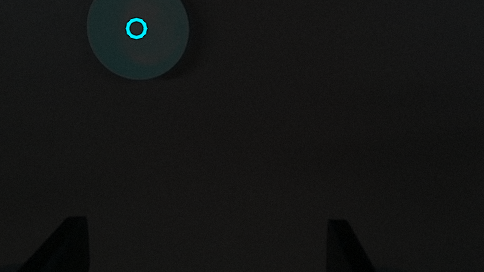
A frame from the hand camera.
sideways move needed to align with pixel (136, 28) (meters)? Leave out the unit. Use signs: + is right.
-0.113
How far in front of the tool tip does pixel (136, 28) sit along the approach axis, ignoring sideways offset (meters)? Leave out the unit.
0.359
